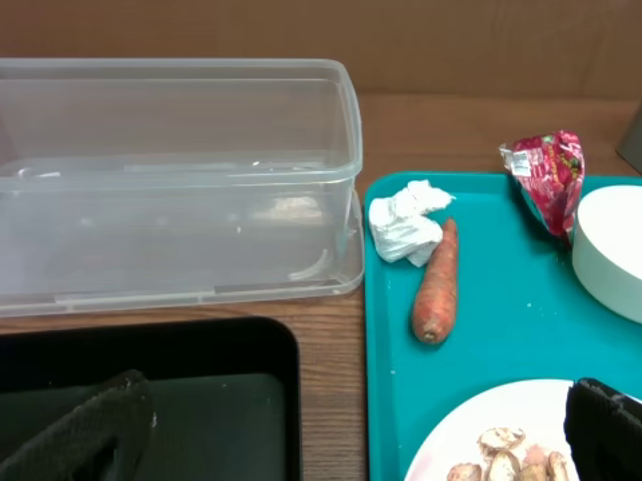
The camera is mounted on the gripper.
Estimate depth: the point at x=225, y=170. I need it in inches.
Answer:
16.9 inches
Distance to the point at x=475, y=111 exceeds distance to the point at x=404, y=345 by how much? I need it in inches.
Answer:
10.5 inches
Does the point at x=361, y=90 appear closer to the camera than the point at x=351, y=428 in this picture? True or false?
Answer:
False
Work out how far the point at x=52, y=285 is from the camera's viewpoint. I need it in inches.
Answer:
11.9 inches
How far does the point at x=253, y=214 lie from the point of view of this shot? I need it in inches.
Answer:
10.4 inches
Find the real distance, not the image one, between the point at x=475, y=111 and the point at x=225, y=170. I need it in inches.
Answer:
12.8 inches
